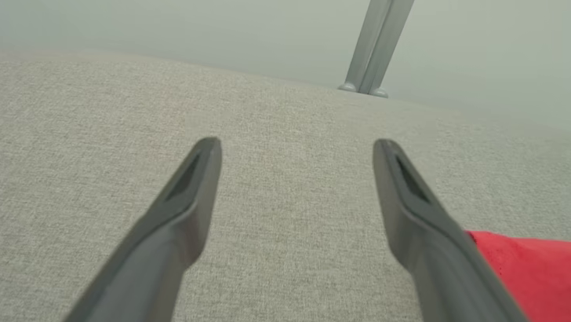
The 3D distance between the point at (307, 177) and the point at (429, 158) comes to 0.13 m.
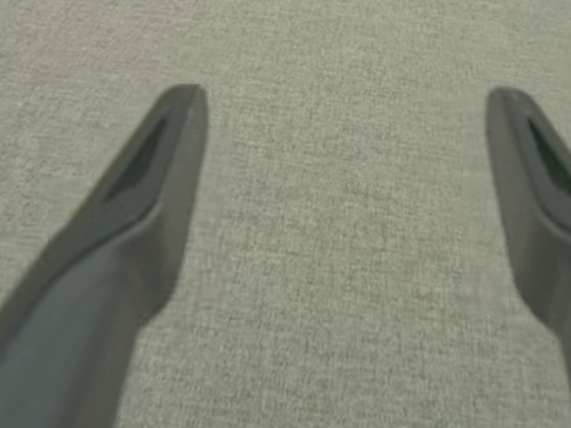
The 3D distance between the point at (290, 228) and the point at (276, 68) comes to 0.08 m.
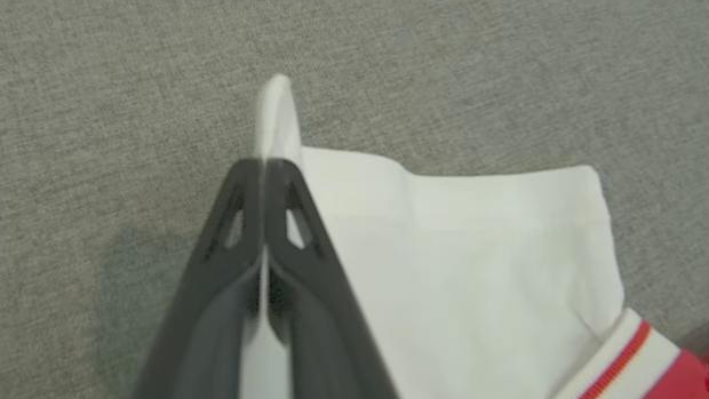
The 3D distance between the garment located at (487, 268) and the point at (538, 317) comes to 0.02 m.
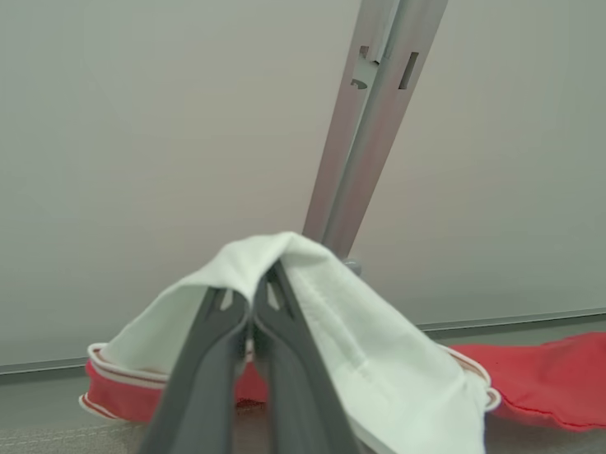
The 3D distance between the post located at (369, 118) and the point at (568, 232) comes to 0.38 m.
